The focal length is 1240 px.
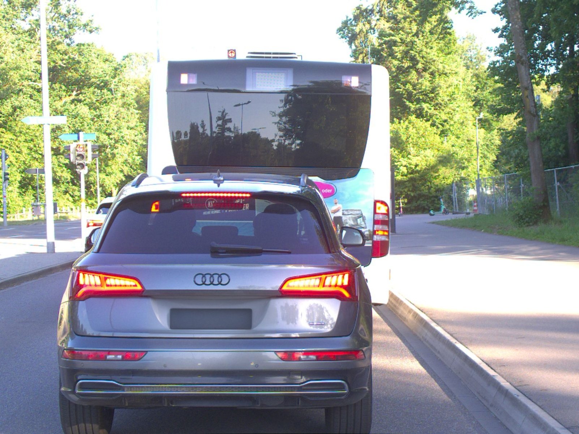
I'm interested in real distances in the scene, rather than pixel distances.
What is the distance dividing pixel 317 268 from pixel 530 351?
4.19 meters

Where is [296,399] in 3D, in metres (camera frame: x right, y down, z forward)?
(0.04, 0.99, 6.80)

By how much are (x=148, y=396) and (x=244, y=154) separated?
6.06 metres

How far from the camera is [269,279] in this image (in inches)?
271

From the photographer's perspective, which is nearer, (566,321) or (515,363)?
(515,363)

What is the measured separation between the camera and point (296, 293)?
682 cm

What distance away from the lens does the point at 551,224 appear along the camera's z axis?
38682 mm

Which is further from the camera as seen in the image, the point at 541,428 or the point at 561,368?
the point at 561,368

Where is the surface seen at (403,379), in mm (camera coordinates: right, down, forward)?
(949, 1342, 10337)

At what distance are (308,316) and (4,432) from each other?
7.81 ft

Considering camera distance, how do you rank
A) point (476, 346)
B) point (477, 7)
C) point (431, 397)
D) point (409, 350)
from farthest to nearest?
1. point (477, 7)
2. point (409, 350)
3. point (476, 346)
4. point (431, 397)

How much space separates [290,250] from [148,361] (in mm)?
1007

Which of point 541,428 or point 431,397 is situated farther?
point 431,397

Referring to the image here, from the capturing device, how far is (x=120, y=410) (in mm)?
6903

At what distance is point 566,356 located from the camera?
1018 cm

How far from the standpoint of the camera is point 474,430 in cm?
811

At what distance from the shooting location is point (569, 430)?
715 centimetres

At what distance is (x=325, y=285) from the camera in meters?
6.89

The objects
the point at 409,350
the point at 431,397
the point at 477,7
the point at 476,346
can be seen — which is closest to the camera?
the point at 431,397

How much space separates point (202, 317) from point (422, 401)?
2.91 metres

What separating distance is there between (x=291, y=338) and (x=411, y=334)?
6.90 metres

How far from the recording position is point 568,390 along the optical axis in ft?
27.9

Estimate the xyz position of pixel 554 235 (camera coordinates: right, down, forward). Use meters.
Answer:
(6.93, 0.49, 32.41)
